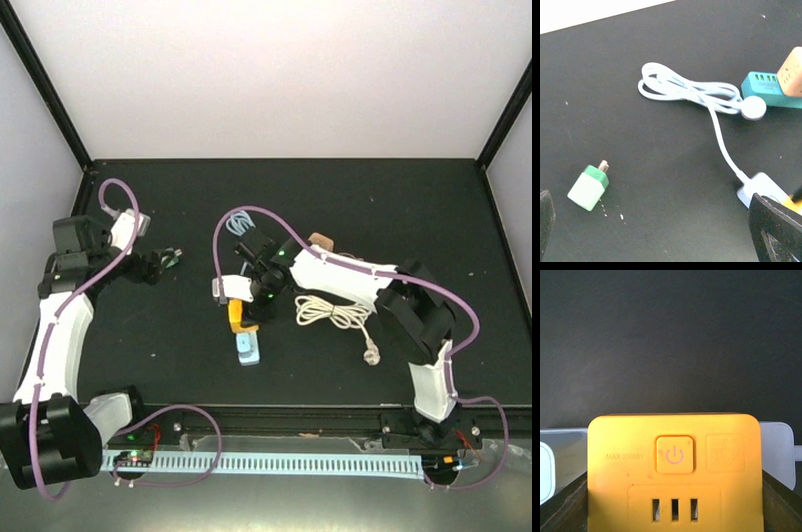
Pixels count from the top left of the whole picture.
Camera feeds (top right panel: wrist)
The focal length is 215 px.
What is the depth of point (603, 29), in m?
0.459
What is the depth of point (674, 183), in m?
0.300
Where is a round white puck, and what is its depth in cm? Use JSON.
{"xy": [753, 108], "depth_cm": 34.2}
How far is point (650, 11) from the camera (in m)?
0.505
